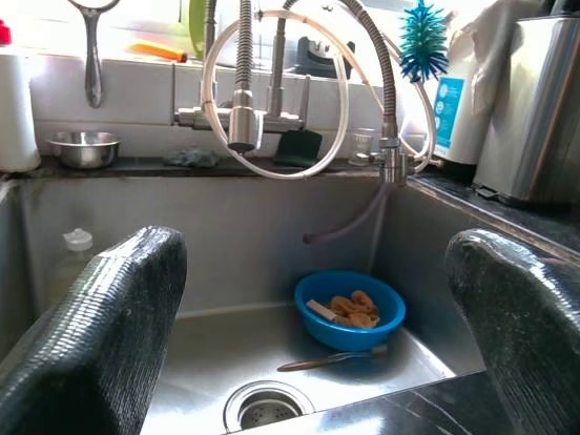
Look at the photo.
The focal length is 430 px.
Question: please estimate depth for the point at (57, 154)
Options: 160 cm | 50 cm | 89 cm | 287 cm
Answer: 50 cm

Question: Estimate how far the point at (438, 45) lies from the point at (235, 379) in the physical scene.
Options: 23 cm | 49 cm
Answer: 49 cm

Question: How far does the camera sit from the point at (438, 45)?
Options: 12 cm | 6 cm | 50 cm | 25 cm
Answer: 50 cm

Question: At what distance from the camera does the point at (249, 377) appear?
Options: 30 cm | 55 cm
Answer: 55 cm

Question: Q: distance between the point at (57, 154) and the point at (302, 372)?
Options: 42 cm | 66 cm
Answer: 42 cm

